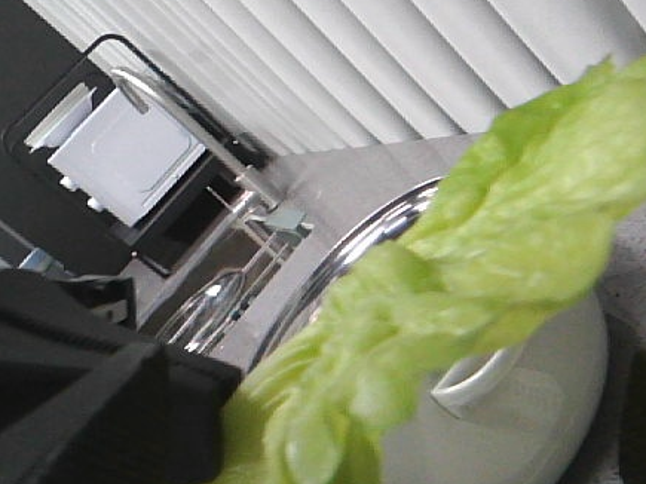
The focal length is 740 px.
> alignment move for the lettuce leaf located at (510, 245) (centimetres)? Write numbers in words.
Two centimetres to the right, then two centimetres up
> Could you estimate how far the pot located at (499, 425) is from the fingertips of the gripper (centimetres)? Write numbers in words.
Thirty centimetres
